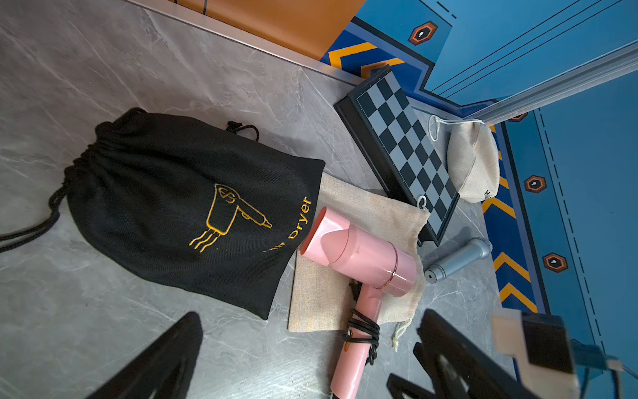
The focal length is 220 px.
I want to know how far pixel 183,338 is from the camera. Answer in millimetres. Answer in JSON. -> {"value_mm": 79}
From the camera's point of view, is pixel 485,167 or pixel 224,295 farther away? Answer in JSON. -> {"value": "pixel 485,167"}
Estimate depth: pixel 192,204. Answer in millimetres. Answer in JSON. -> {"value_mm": 180}
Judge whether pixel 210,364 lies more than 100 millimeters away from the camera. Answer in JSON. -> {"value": true}
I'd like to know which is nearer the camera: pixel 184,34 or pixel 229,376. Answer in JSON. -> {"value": "pixel 229,376"}
